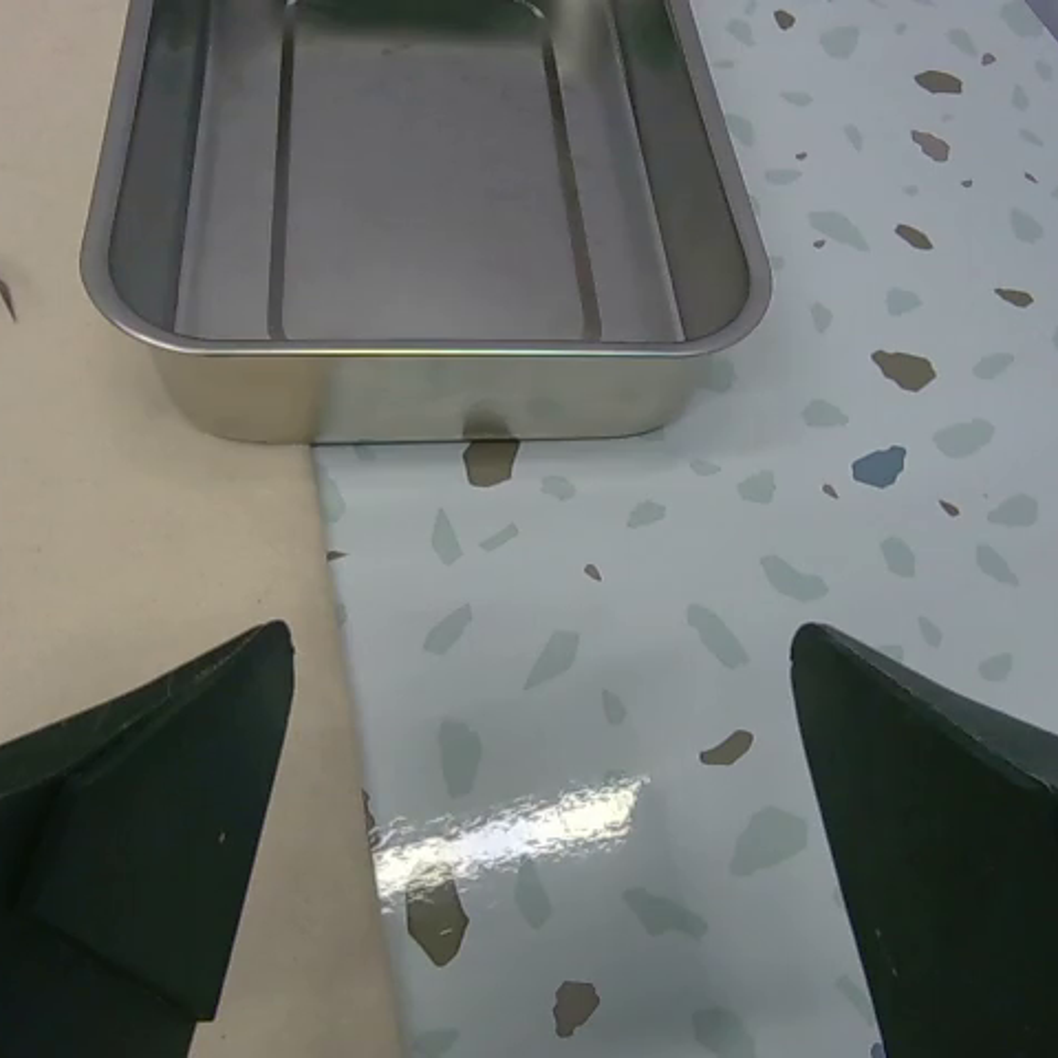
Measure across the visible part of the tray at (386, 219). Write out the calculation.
Real size ≈ 15.7 cm
Edges: (89, 220), (752, 220)
Size in the image = 752 - 89 = 663 px
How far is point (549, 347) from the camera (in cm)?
19.5
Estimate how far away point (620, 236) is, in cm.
27.3
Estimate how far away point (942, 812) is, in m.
0.094
